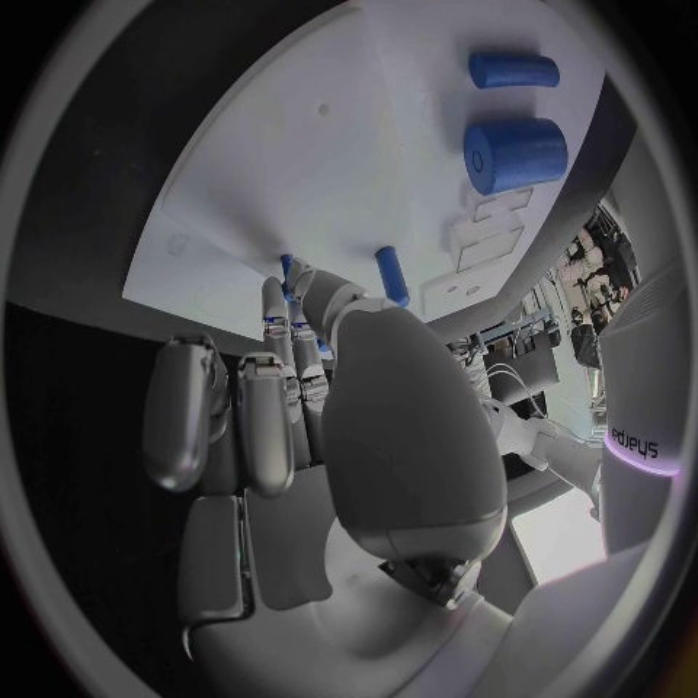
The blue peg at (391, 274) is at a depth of 13.7 cm.
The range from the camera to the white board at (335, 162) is 8.2 cm.
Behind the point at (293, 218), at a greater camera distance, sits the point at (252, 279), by 5.6 cm.
